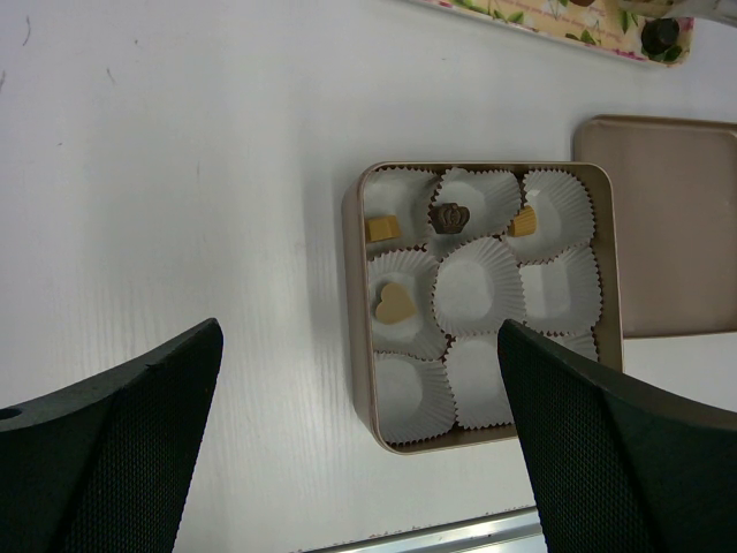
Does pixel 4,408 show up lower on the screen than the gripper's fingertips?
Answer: yes
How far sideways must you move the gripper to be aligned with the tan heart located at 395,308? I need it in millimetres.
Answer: 23mm right
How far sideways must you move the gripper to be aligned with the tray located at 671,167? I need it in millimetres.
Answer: 271mm right
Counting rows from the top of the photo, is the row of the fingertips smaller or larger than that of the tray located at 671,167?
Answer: larger
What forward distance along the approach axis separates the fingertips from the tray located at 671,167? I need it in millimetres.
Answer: approx. 243mm
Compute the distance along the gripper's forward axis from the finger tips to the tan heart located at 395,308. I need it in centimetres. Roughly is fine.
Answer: approx. 11cm
